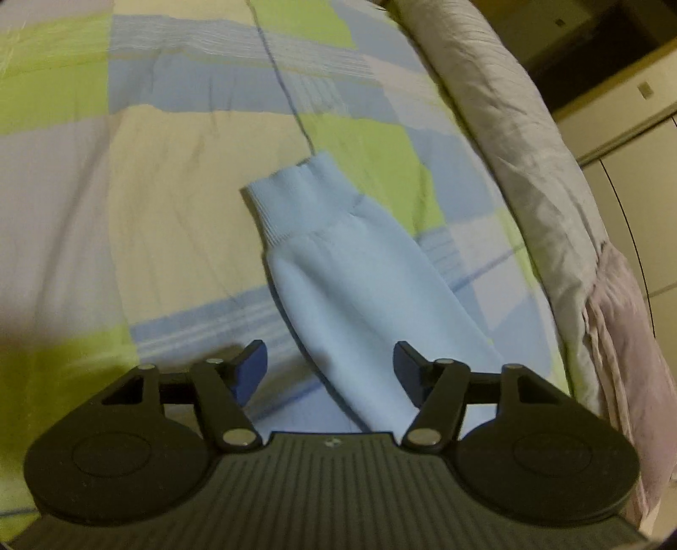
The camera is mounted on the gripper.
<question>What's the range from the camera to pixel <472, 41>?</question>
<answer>Around 413 mm.</answer>
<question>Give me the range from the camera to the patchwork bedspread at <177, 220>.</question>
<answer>154 mm or so.</answer>
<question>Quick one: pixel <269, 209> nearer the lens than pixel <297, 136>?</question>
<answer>Yes</answer>
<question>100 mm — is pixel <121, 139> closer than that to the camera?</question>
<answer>No</answer>
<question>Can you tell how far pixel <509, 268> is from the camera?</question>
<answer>It's roughly 401 mm from the lens.</answer>
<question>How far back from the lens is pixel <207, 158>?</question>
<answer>About 173 mm.</answer>
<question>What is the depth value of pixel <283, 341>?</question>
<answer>The depth is 177 mm.</answer>
